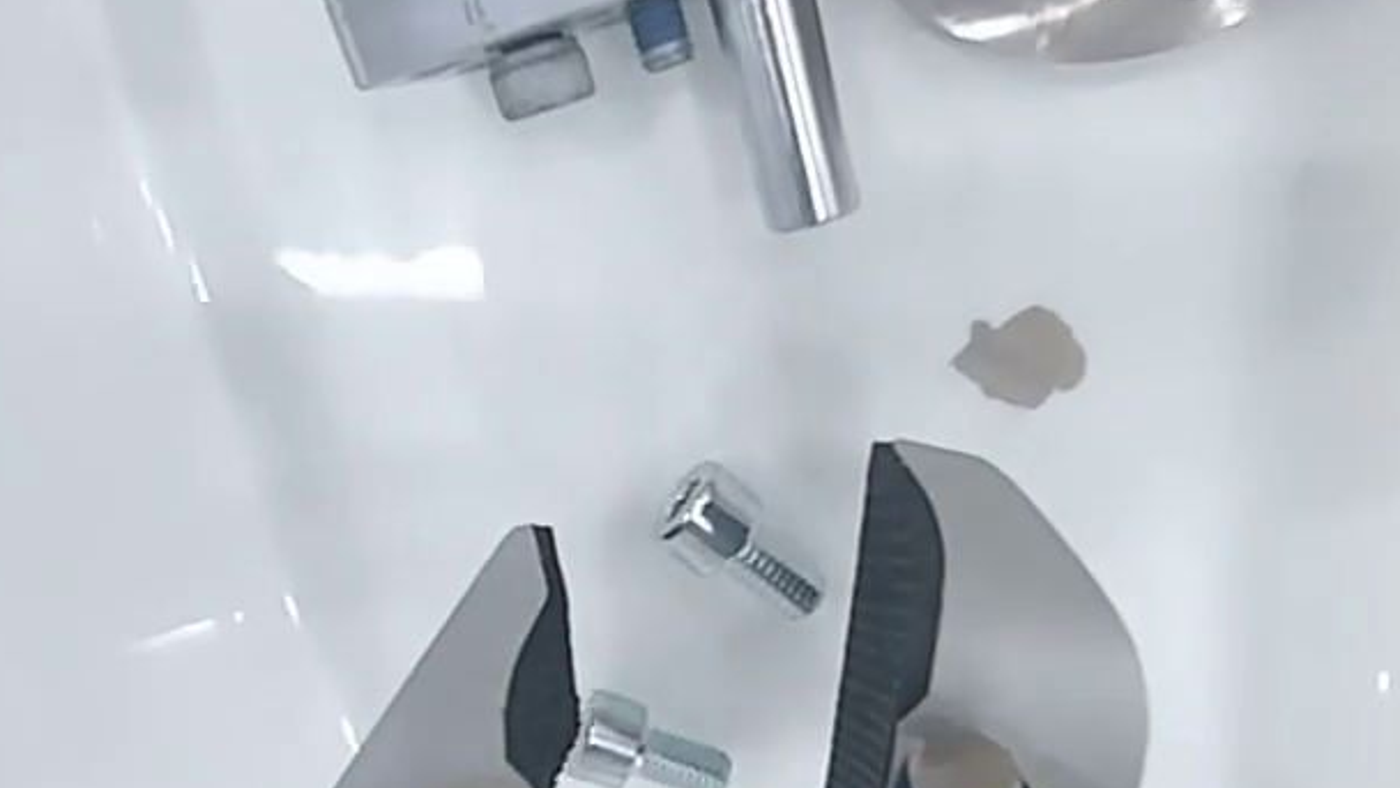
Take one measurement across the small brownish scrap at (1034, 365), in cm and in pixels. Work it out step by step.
True size ≈ 1.3 cm
Edges: (979, 319), (1066, 391)
Size in pixels = √((1066 − 979)² + (391 − 319)²) = 113 px
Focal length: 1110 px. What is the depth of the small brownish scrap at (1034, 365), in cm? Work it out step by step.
Depth = focal length × true size ÷ size in pixels = 1110 × 1.3 ÷ 113 = 12.8 cm
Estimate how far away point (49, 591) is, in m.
0.175
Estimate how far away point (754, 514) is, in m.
0.145
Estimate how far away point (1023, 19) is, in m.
0.108
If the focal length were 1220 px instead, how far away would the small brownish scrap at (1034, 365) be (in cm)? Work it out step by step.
Depth = focal length × true size ÷ size in pixels = 1220 × 1.3 ÷ 113 = 14.0 cm
